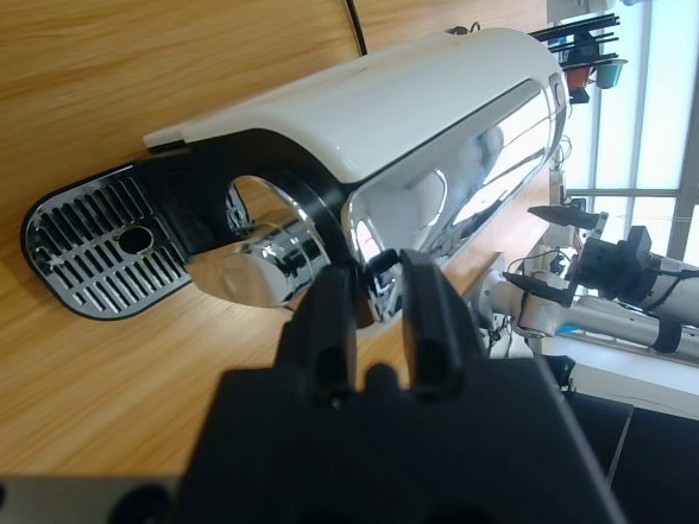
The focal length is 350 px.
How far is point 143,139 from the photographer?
9.91 inches

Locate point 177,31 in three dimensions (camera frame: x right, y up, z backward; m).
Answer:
(-0.119, 0.160, -0.259)

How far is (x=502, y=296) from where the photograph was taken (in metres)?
0.64

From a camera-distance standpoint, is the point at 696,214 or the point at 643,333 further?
the point at 696,214

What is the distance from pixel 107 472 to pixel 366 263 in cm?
28.3

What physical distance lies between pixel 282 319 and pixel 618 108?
2857 mm

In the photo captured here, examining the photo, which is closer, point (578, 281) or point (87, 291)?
point (87, 291)

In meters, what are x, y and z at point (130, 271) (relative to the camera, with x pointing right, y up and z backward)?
(-0.141, -0.006, -0.234)

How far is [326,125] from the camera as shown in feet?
0.38

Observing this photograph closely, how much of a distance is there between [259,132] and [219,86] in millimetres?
196

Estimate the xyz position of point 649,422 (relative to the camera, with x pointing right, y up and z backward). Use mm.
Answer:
(686, -366, -746)

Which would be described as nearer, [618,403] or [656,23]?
[618,403]

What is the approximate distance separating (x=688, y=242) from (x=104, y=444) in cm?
321.1

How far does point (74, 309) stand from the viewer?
0.21 metres

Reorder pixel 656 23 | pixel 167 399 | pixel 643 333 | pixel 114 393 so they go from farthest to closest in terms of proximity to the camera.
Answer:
pixel 656 23 → pixel 643 333 → pixel 167 399 → pixel 114 393

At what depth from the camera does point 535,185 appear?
839mm

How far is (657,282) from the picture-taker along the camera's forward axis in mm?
358

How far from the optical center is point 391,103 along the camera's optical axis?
131 mm

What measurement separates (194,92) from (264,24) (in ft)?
0.29

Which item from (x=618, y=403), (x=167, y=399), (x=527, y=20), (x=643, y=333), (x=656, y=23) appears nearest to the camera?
(x=167, y=399)

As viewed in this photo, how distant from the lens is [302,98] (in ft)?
0.41

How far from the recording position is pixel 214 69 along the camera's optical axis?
28.1cm

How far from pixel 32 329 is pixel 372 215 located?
236 mm
